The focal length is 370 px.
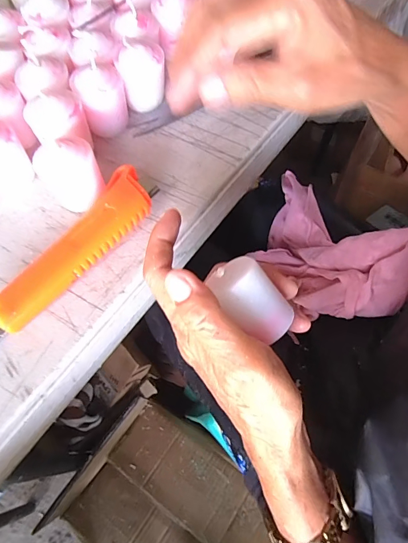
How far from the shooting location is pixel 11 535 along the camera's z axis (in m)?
0.804

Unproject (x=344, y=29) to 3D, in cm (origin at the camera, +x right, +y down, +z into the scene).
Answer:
(6.9, -11.9, 18.0)

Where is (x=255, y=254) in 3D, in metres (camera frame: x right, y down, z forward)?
(0.061, -0.020, 0.436)

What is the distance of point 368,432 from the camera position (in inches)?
8.03

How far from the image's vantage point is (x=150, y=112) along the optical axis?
30.8 centimetres

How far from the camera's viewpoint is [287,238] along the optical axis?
1.468 ft

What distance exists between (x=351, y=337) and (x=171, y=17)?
1.058 feet

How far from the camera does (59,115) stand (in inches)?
10.00

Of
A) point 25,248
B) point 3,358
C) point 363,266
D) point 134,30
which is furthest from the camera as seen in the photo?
point 363,266

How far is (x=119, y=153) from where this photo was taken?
29.1cm

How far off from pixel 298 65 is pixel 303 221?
10.38 inches

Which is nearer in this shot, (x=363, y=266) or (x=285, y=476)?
(x=285, y=476)

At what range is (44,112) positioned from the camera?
0.826 feet

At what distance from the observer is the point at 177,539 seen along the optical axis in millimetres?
629

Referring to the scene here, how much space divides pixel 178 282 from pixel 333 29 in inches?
5.68

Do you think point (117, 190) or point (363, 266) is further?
point (363, 266)

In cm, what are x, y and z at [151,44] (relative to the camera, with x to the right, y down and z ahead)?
(-4.1, -17.6, 28.3)

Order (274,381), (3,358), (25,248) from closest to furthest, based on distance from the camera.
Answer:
(274,381)
(3,358)
(25,248)

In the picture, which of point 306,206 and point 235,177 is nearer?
point 235,177

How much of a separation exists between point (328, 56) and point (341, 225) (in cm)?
28.6

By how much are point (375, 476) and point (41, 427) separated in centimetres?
20.2

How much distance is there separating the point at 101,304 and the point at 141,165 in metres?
0.114

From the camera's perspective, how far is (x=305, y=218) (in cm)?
43.7
